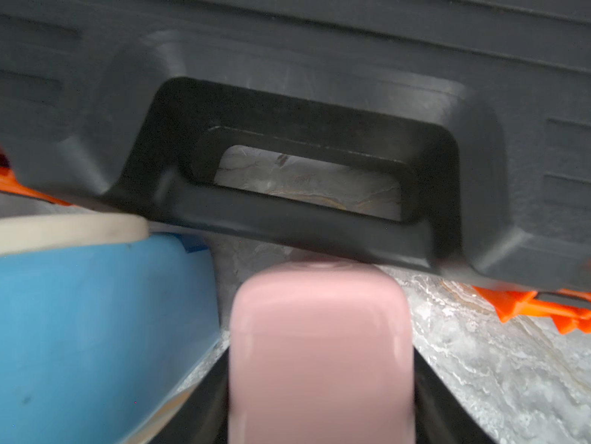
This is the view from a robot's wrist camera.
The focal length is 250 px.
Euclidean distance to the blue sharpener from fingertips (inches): 2.9
